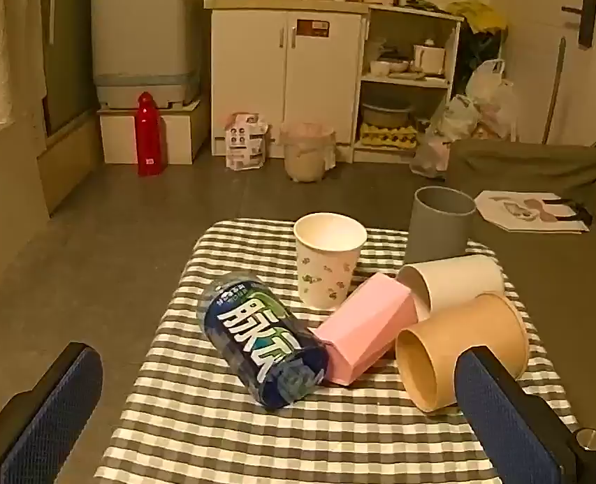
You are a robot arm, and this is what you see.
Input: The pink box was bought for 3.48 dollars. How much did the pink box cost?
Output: The pink box cost 3.48 dollars.
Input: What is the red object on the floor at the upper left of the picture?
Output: A red bottle-shaped object
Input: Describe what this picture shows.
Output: Several cups, a pink box and a dark blue labelled bottle sit on a checked cloth, with white cabinets, shelves and bags in the room behind.
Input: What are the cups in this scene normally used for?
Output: They are normally used for holding drinks.
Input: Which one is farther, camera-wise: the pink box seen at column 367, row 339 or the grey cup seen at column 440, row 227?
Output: The grey cup.
